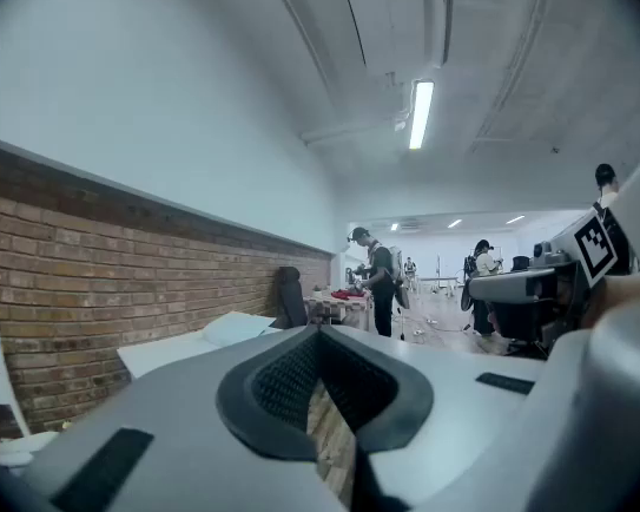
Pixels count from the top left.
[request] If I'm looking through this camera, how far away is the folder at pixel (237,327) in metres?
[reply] 0.83
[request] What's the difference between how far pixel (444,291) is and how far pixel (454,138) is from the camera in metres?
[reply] 2.30
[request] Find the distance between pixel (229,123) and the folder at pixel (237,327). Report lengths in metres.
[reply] 1.23
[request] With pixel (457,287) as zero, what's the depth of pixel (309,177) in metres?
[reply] -2.30
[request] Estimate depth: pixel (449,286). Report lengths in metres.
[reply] 4.54
